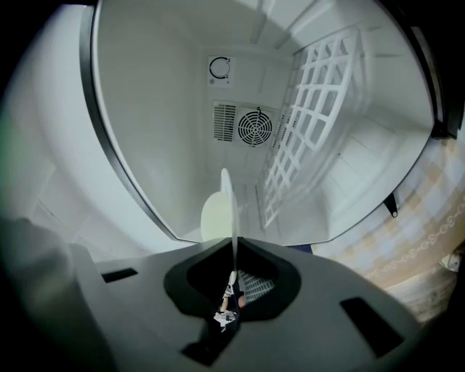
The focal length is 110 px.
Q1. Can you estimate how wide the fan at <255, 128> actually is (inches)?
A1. approximately 3.1 inches

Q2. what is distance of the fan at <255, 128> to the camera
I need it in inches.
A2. approximately 9.0 inches

